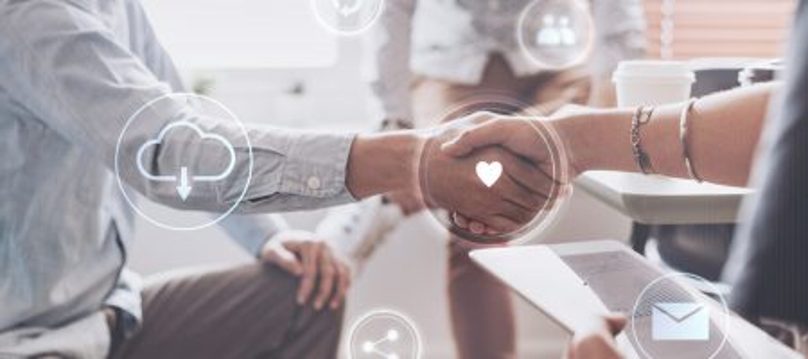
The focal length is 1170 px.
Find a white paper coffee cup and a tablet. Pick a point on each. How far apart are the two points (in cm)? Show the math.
White paper coffee cup: pixel (652, 83), depth ≈ 110.4 cm
Tablet: pixel (544, 282), depth ≈ 112.0 cm
Gap in the image plane ≈ 21.5 cm
Depth gap = 112.0 - 110.4 = 1.6 cm
Straight-line distance = √(gap in the image plane² + depth gap²) = √(21.5² + 1.6²) = 21.6 cm
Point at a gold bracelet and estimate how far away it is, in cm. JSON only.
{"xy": [686, 140], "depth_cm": 105.3}
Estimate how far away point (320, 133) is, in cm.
108.4
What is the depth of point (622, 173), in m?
1.11
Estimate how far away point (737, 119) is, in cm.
102.5
